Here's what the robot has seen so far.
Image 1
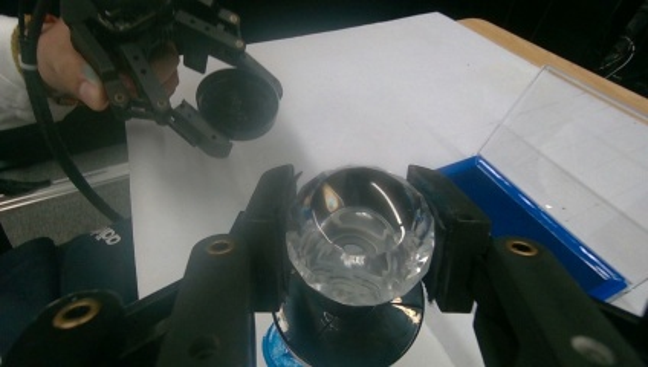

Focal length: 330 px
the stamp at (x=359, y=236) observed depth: 0.08 m
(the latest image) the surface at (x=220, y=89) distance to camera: 0.22 m
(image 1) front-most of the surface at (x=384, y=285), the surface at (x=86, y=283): the surface at (x=384, y=285)
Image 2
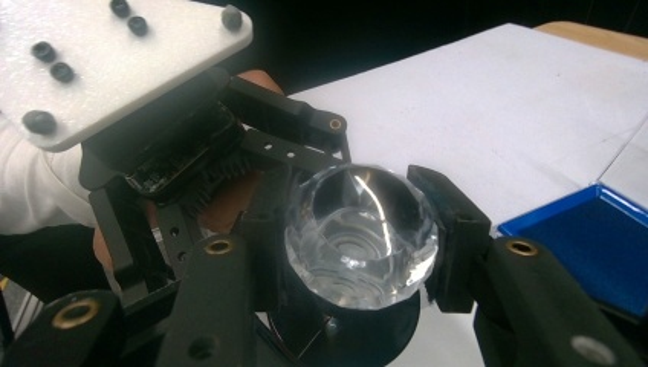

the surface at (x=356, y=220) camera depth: 0.08 m
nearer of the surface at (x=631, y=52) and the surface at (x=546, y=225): the surface at (x=546, y=225)
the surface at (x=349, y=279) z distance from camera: 0.08 m
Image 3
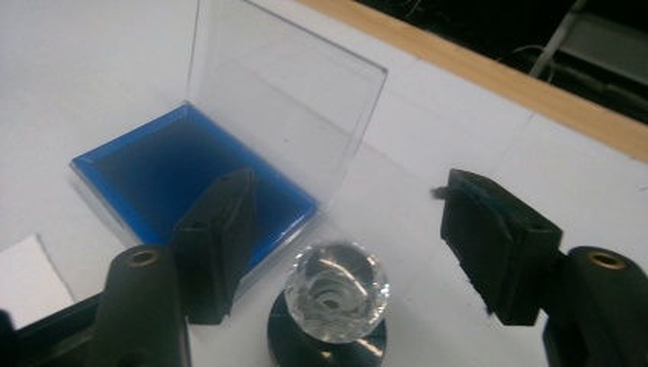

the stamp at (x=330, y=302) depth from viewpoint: 0.11 m
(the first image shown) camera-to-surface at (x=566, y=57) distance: 1.29 m
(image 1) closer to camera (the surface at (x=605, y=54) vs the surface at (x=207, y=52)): the surface at (x=207, y=52)
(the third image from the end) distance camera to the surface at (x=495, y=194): 0.25 m
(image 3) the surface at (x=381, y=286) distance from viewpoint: 0.11 m
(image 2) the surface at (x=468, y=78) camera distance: 0.40 m
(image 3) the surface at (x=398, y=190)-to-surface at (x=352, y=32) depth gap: 0.14 m
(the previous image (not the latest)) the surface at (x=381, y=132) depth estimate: 0.35 m
